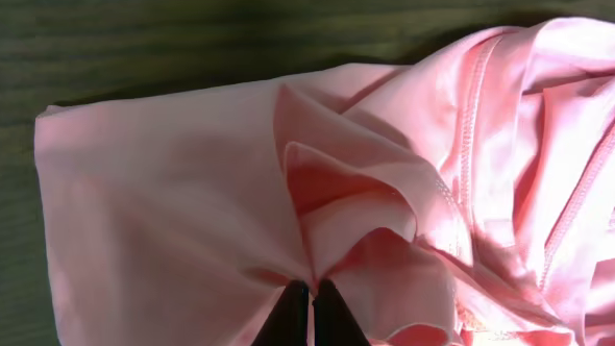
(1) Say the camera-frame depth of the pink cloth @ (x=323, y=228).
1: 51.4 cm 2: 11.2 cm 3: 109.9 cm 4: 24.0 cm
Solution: 2
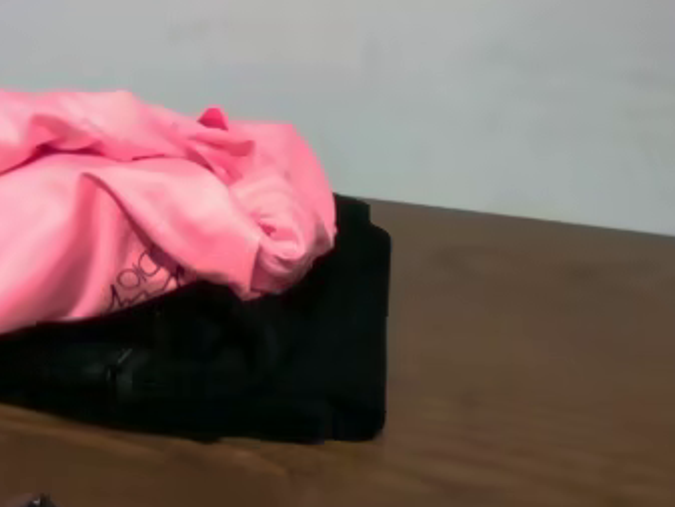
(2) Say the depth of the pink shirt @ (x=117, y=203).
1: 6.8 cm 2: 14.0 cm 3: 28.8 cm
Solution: 3
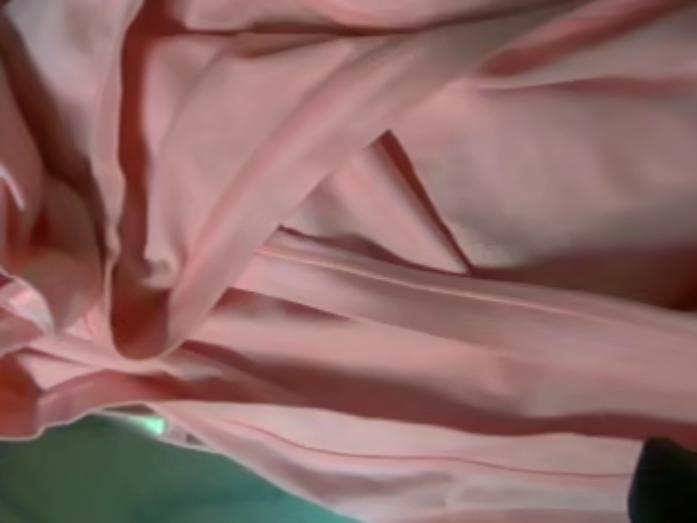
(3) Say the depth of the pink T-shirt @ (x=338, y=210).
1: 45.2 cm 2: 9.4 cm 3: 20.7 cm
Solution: 3
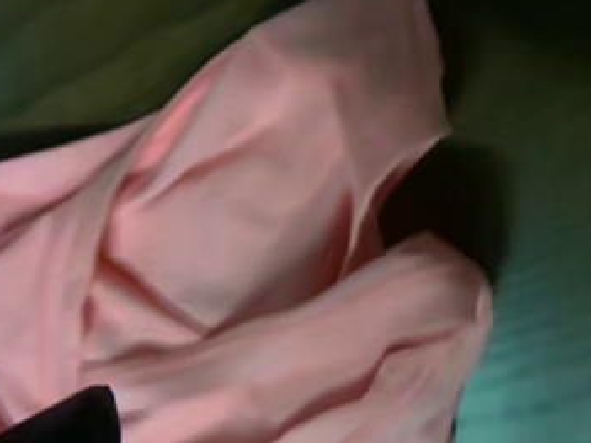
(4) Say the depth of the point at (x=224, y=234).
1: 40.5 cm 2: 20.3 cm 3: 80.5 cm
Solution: 2
